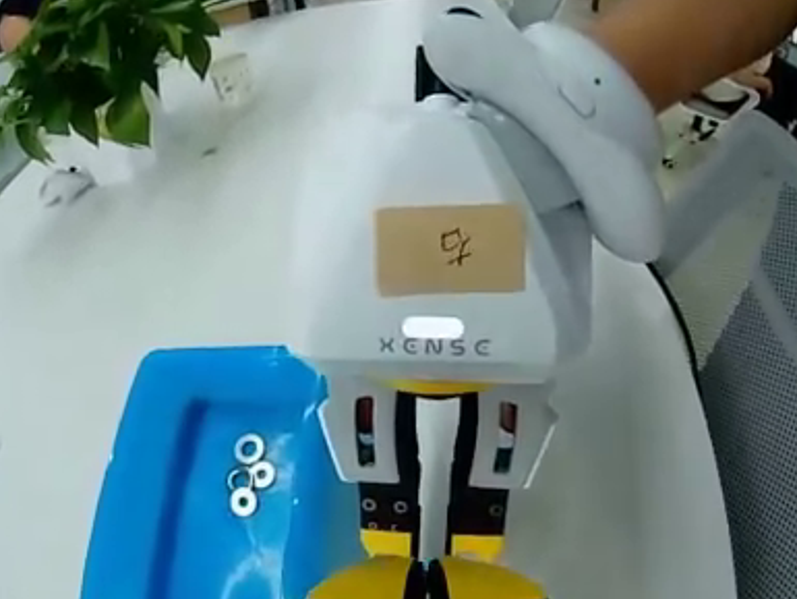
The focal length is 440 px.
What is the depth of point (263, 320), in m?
0.309
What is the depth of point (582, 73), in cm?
6.2
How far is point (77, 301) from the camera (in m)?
0.340
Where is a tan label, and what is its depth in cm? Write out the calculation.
Position in the image: (435, 249)
Edges: (375, 252), (524, 247)
Size in pixels = √((524 − 375)² + (252 − 247)²) = 149 px
Physical size ≈ 2.6 cm
Distance from the camera = focal length × physical size ÷ size in pixels = 440 × 2.6 ÷ 149 = 7.7 cm
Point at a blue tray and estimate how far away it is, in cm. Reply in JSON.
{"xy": [195, 585], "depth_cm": 19.9}
